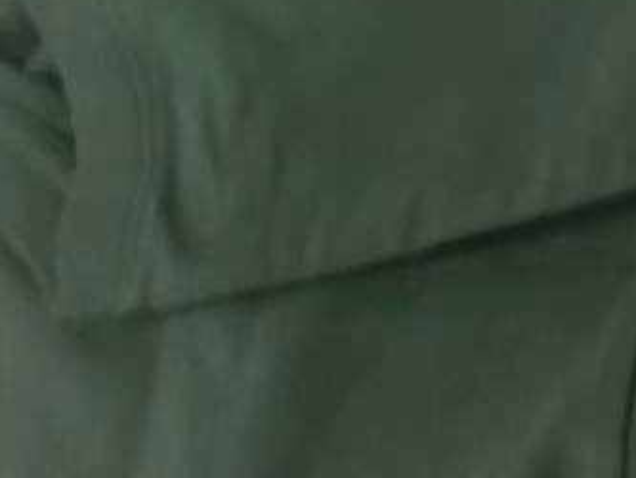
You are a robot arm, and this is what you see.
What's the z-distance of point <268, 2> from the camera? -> 28.5 centimetres.
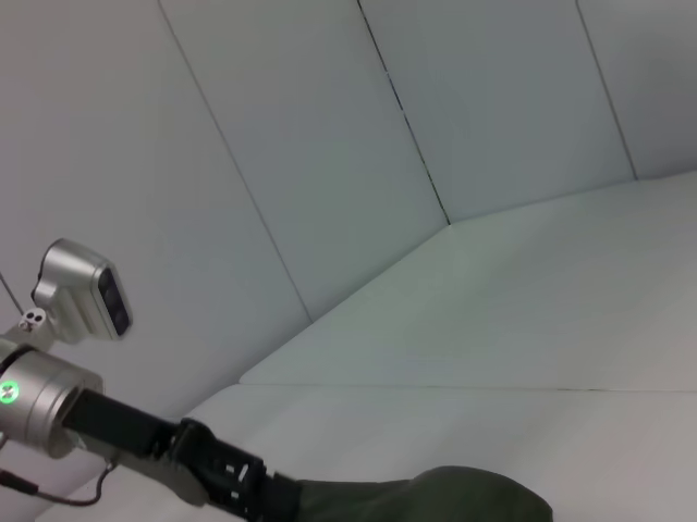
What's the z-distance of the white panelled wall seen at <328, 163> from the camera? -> 120.9 centimetres.
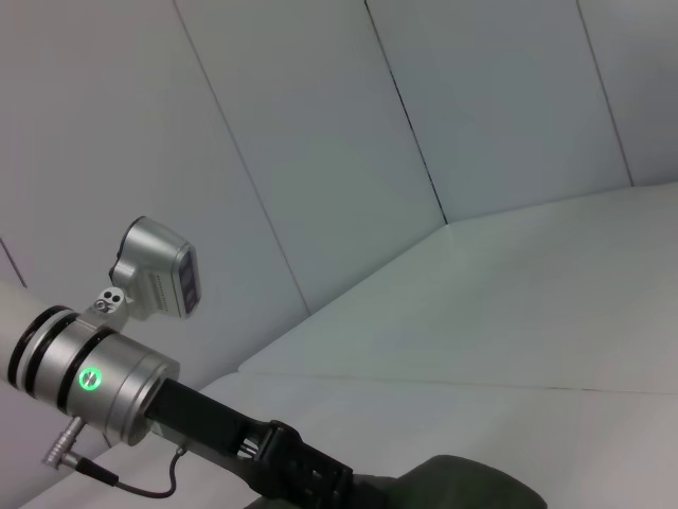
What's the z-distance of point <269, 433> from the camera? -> 39.1 centimetres.
